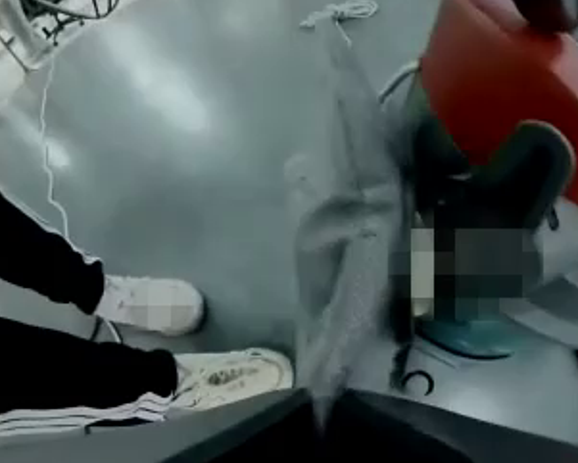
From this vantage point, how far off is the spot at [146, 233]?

0.614 m

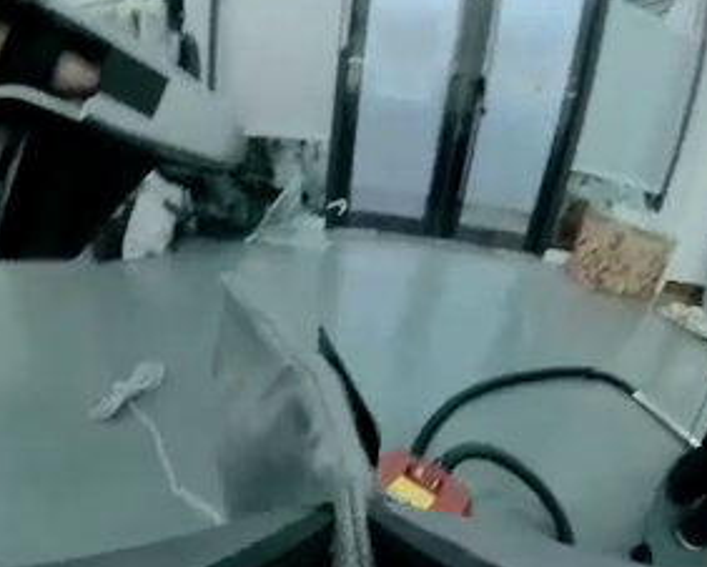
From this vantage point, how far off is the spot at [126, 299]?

1.625 m

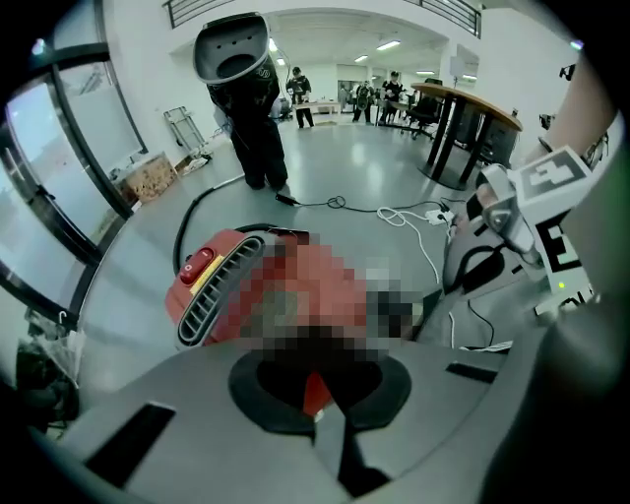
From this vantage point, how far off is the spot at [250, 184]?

1.043 m

